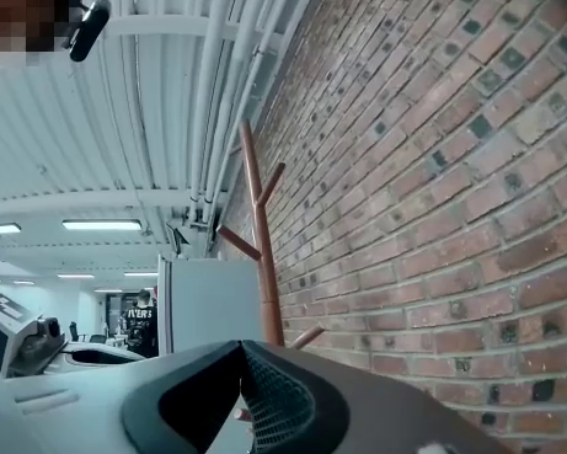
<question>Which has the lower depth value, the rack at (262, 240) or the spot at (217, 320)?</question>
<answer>rack at (262, 240)</answer>
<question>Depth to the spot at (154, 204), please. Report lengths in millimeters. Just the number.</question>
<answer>2178</answer>
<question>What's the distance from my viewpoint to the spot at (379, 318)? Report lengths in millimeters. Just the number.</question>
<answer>445</answer>
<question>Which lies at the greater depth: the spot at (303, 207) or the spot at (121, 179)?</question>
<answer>spot at (121, 179)</answer>
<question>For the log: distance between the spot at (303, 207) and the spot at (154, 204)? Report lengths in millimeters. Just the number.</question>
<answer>2305</answer>
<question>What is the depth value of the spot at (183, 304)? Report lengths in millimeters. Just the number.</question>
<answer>689</answer>
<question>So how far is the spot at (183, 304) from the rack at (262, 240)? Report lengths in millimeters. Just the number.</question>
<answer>617</answer>
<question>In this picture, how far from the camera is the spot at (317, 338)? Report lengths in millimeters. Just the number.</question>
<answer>644</answer>
